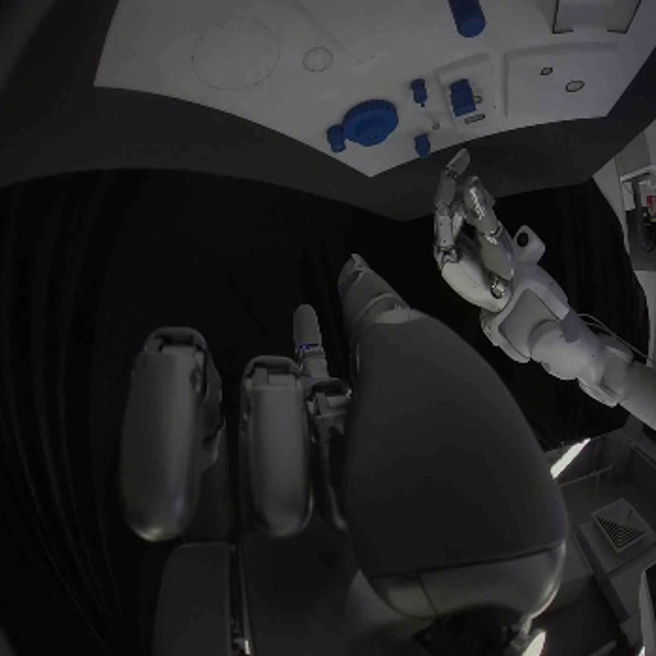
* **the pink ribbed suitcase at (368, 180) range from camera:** Pink ribbed suitcase not visible.
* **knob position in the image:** (369, 123)
